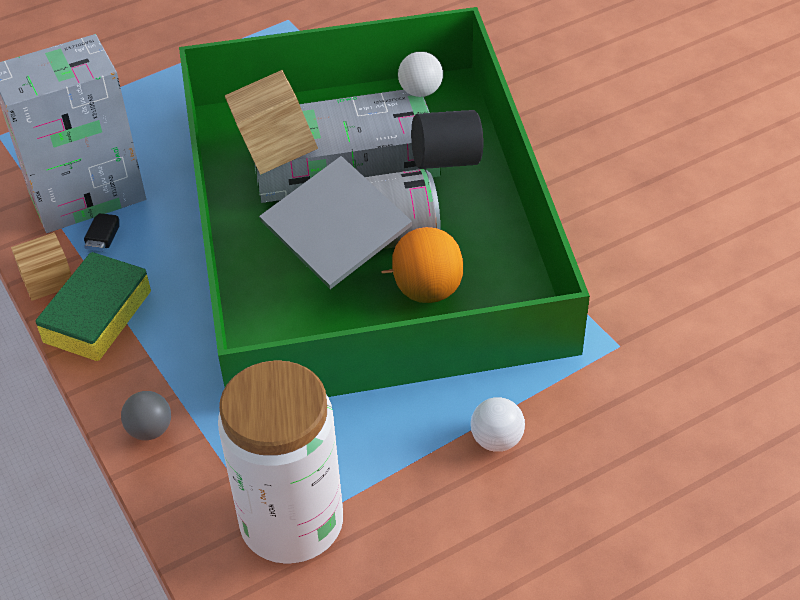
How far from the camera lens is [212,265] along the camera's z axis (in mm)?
1085

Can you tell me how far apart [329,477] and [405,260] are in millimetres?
247

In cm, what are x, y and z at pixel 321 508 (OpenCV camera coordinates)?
(-5.6, 15.0, 93.9)

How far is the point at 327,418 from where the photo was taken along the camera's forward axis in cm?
90.0

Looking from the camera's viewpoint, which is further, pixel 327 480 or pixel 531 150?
pixel 531 150

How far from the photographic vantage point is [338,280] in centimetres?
109.9

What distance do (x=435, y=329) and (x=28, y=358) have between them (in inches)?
54.73

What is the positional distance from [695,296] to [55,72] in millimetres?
592

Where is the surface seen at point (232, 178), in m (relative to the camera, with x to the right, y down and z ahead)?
(-0.161, -0.117, 1.261)

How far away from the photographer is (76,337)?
1099mm

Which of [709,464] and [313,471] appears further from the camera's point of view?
[709,464]

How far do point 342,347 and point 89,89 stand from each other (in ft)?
1.071

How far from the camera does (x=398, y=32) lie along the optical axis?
4.312ft

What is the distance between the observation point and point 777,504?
1005 millimetres

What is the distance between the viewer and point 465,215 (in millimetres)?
1219

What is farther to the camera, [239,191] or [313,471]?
[239,191]

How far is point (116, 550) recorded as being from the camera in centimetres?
200.2

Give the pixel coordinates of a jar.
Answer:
(282, 460)

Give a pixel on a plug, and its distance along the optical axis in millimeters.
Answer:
(101, 232), 1204 millimeters
